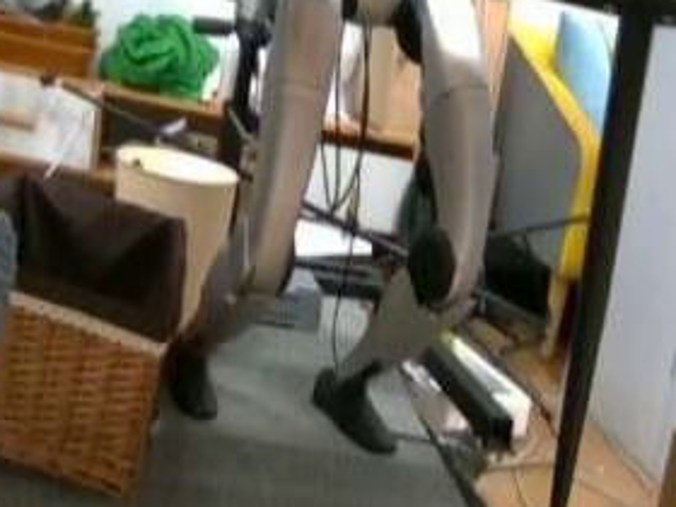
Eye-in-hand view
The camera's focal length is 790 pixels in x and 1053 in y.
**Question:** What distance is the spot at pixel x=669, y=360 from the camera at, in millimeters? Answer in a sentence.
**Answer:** In camera coordinates, the spot at pixel x=669, y=360 has a depth of 1817 mm.

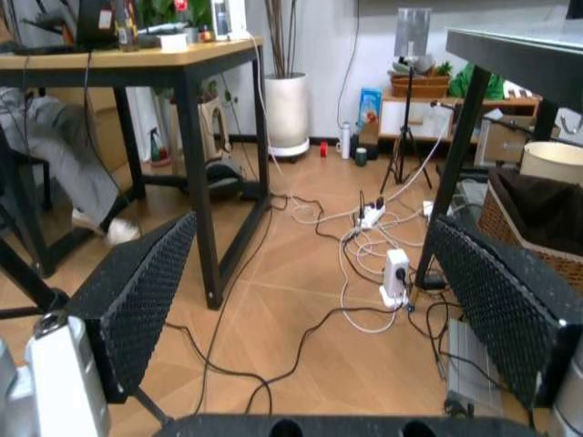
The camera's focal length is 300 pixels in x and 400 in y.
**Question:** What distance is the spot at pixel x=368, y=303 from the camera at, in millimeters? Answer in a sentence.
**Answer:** In camera coordinates, the spot at pixel x=368, y=303 has a depth of 1178 mm.

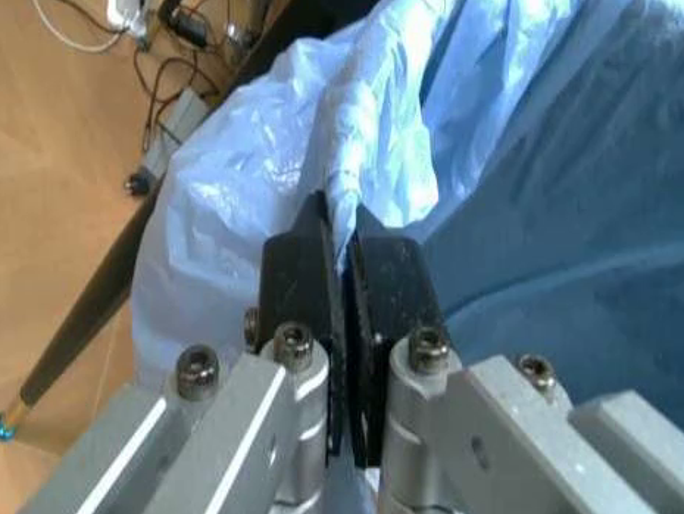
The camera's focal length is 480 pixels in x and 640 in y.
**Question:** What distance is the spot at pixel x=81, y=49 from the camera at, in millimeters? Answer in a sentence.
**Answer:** In camera coordinates, the spot at pixel x=81, y=49 has a depth of 1004 mm.

